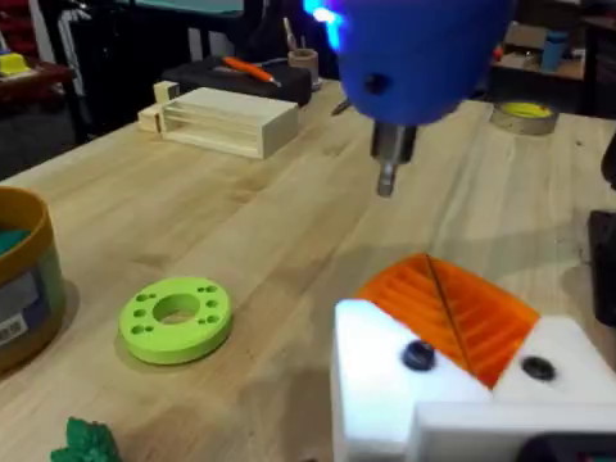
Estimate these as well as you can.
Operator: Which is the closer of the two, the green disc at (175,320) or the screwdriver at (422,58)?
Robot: The screwdriver
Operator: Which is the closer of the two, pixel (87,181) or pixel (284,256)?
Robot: Pixel (284,256)
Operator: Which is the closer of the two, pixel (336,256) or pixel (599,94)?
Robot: Pixel (336,256)
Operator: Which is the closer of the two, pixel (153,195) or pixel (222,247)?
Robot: Pixel (222,247)
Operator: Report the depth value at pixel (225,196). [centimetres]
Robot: Approx. 58.5 cm
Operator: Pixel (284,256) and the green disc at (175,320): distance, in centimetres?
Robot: Approx. 13.3 cm
